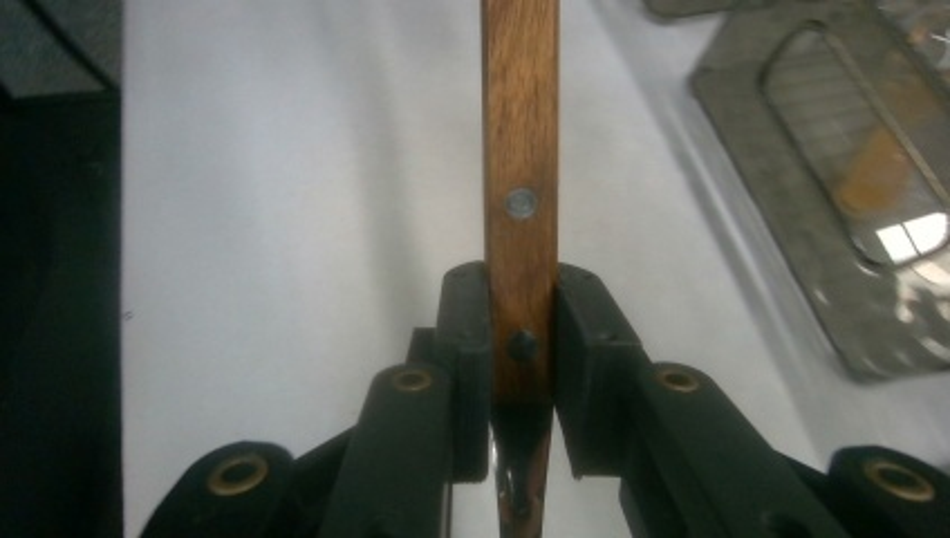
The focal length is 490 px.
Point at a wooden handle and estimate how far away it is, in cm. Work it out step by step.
Location: (505, 66)
Opposite edges: (485, 201), (556, 201)
Span in the image = 556 - 485 = 71 px
Physical span: about 1.2 cm
Depth = focal length * physical span / span in the image = 490 * 1.2 / 71 = 8.3 cm
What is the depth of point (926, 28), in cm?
23.9
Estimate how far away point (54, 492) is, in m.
0.151
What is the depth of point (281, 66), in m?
0.206
